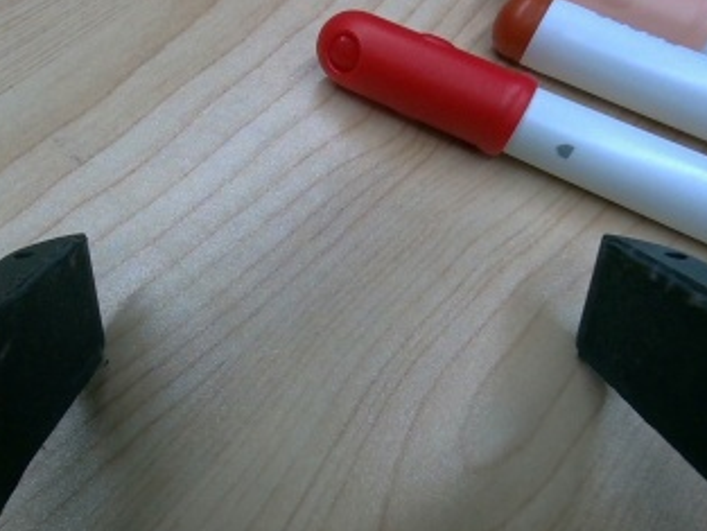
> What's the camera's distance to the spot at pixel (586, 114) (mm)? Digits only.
105
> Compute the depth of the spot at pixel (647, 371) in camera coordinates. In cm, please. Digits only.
8
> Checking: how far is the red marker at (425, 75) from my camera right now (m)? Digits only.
0.10
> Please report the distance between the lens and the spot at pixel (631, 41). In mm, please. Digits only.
114
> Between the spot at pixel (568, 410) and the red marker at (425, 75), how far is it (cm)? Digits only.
7
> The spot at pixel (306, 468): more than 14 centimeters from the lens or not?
no
